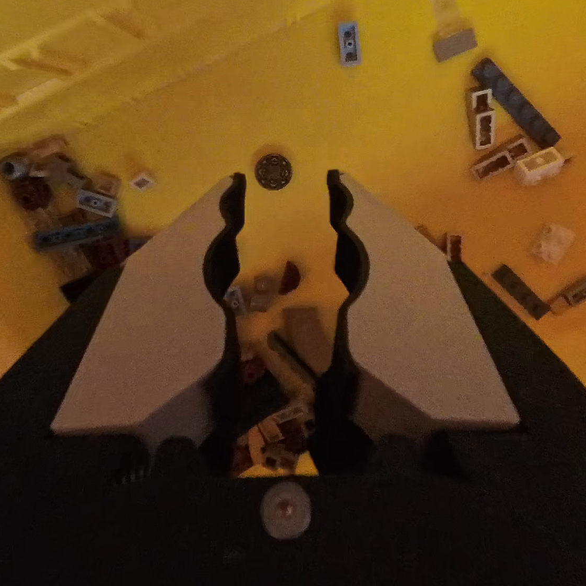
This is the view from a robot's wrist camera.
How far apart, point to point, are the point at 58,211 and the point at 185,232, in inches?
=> 4.1 inches
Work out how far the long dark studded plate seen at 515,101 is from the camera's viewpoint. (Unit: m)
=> 0.161 meters
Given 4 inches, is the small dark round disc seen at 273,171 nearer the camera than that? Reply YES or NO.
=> NO
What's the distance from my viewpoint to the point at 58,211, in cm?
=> 17.5 centimeters
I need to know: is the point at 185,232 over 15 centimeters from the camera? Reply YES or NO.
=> NO
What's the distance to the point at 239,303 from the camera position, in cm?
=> 19.2 centimeters
